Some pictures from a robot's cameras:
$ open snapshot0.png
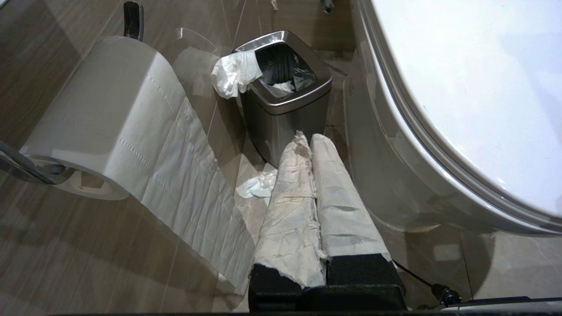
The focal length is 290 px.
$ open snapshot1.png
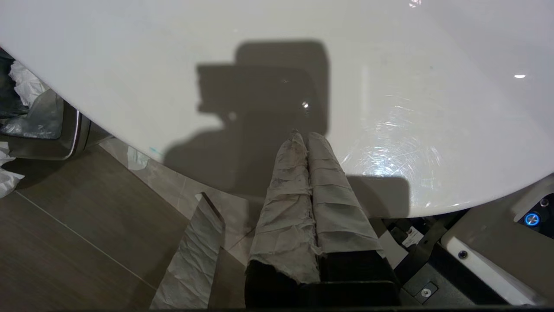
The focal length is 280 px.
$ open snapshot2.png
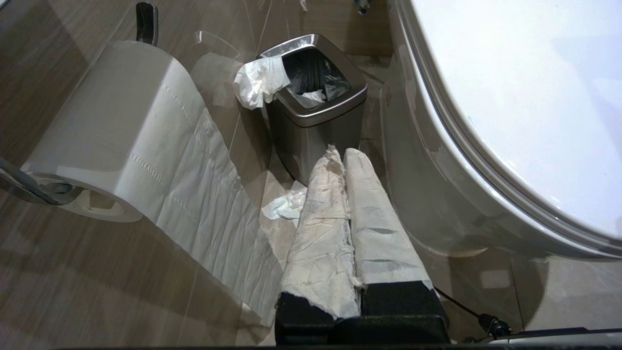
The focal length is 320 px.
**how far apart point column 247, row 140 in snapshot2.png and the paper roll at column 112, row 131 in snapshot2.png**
52.2 centimetres

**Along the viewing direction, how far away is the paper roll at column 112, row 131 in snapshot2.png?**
17.2 centimetres

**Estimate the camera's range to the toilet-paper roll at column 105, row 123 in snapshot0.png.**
17.1 centimetres

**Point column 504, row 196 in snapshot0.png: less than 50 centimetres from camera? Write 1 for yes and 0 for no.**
1

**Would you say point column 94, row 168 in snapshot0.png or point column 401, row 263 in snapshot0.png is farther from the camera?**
point column 401, row 263 in snapshot0.png

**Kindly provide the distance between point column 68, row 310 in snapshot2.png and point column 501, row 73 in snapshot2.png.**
52.5 centimetres

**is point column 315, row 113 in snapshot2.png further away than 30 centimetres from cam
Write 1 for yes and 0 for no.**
1

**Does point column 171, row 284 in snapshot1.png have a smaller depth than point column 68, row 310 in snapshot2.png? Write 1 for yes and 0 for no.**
0

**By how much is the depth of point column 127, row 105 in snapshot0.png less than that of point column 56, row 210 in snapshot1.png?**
33.1 centimetres

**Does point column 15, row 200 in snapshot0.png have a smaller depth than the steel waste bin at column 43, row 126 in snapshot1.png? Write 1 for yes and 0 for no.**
1

